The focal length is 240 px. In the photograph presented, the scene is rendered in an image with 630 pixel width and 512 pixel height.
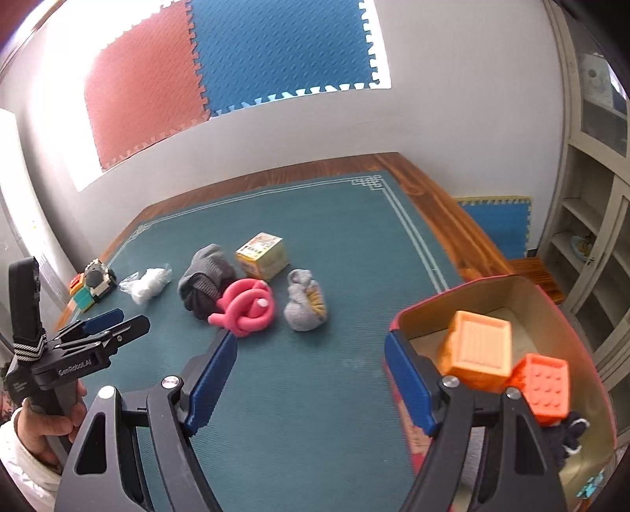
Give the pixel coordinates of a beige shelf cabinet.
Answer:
(591, 236)

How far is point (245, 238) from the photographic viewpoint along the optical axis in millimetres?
432

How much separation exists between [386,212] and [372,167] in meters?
0.26

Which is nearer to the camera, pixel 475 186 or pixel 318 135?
pixel 318 135

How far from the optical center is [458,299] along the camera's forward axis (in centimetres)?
19.5

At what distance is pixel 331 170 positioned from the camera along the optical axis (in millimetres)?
632

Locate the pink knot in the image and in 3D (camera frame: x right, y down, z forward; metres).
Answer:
(246, 305), at (-0.070, 0.041, 0.261)

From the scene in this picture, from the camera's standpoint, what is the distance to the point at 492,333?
0.489 ft

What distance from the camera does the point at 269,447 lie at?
6.62 inches

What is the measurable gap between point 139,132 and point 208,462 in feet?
3.31

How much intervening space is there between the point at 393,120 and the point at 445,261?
0.58 m

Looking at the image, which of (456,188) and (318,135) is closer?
(318,135)

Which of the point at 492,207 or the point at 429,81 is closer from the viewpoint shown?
the point at 429,81

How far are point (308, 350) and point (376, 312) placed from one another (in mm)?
86

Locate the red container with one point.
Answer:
(532, 292)

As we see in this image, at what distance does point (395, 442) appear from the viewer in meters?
0.15

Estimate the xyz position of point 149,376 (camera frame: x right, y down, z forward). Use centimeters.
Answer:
(-20.4, 13.7, 23.6)

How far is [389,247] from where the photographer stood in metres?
0.34

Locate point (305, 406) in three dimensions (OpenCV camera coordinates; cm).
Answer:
(-0.4, 12.5, 19.5)

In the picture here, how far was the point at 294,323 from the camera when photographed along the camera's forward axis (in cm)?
24.4
